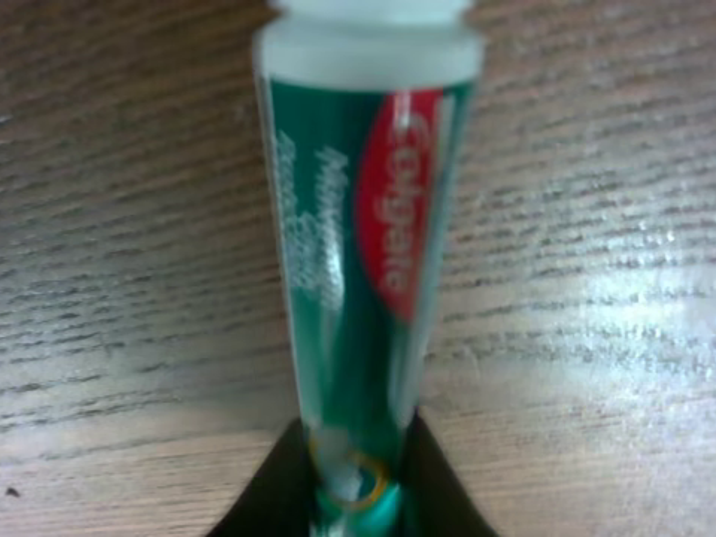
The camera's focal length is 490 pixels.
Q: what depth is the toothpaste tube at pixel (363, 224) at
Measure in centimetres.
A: The toothpaste tube at pixel (363, 224) sits about 6.6 centimetres away.
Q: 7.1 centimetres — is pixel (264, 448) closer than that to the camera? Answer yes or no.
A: no
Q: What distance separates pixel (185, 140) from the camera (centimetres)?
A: The depth is 7.2 centimetres.
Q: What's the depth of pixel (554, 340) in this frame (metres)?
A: The depth is 0.085 metres.
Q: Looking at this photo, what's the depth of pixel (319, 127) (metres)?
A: 0.063 metres, roughly.
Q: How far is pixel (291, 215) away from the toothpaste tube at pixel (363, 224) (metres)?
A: roughly 0.011 metres
